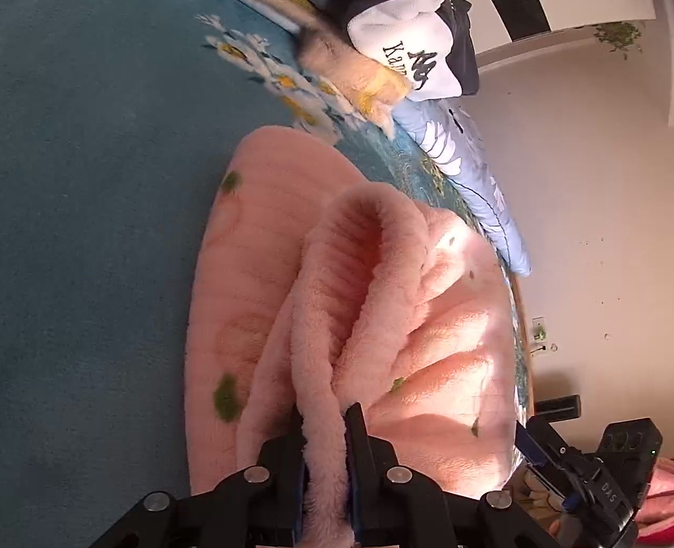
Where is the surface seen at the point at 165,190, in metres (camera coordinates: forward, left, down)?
(0.150, 0.088, -0.047)

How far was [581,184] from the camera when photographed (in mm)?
1966

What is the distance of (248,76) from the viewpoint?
0.24 metres

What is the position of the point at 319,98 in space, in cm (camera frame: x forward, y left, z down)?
(31.9, 1.7, -19.4)

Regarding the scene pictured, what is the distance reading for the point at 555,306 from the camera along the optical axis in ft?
6.20

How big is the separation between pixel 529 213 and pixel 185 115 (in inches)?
102.10

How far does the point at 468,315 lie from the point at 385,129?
1.039 feet

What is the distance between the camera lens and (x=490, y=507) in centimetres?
5.7

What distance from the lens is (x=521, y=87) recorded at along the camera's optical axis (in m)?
2.49

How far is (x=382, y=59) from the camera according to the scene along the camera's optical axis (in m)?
0.32

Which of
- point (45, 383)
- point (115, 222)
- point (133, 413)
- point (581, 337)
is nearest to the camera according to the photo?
point (45, 383)

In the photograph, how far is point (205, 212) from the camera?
0.17 m

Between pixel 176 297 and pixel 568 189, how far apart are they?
277.2 cm

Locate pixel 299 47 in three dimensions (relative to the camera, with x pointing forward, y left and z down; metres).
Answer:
(0.329, 0.041, -0.283)

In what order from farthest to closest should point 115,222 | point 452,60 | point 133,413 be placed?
point 452,60, point 115,222, point 133,413

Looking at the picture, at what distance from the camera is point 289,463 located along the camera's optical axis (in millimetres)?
76

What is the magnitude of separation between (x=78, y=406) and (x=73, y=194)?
3.62 inches

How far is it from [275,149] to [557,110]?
10.713ft

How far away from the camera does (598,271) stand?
174.9 centimetres

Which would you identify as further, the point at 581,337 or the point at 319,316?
the point at 581,337

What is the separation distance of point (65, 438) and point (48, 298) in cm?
5.5

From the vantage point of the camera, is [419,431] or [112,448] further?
[419,431]

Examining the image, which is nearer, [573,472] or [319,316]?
[319,316]
